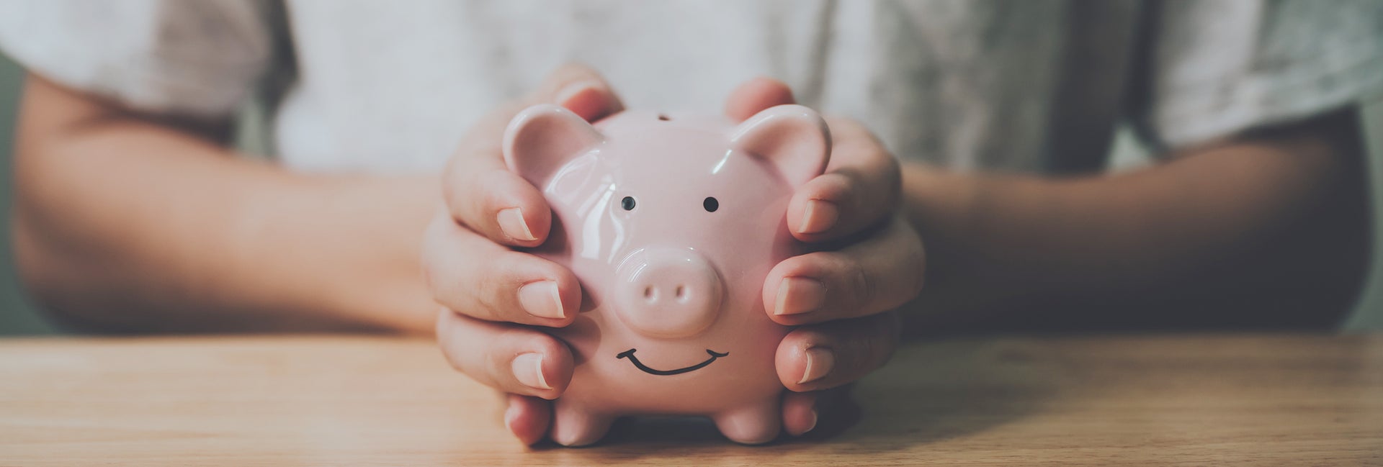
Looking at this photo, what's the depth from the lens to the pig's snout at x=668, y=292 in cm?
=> 24.7 cm.
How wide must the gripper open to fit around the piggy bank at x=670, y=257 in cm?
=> 7.3 cm.
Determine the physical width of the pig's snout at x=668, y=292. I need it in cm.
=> 2.4 cm.
